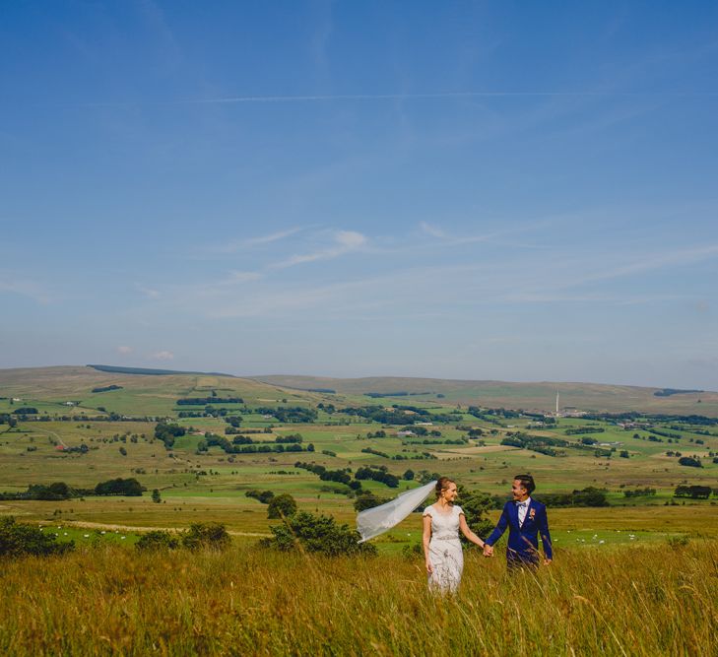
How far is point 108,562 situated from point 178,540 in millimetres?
20021

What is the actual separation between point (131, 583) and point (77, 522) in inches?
3061

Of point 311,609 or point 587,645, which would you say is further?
point 311,609

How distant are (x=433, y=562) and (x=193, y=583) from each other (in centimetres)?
364

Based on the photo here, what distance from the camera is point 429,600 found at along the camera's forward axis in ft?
14.9

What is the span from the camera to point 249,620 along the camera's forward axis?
398cm

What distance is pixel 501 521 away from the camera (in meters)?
9.36

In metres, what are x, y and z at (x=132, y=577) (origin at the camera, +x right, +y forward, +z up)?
(-2.47, 6.68, -2.72)

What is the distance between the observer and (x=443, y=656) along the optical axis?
3.20 m

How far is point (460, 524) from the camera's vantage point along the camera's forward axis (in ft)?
29.6

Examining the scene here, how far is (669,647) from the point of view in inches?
131

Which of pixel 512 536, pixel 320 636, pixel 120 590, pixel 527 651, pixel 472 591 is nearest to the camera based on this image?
pixel 527 651

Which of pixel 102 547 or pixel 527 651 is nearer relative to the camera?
pixel 527 651

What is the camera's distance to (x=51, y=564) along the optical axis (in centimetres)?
920

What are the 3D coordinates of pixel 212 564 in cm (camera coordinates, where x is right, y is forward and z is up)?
(-210, 877, -338)

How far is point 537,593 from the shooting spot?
4969mm

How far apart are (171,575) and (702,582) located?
533 cm

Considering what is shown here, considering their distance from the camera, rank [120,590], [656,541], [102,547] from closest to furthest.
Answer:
[120,590]
[102,547]
[656,541]

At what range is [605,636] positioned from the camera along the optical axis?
3.41m

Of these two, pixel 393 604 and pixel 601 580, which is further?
pixel 601 580

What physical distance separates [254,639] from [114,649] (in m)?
0.85

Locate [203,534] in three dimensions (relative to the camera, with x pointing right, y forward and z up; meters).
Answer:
(-8.08, 31.81, -10.69)

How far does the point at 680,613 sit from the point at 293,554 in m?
7.39
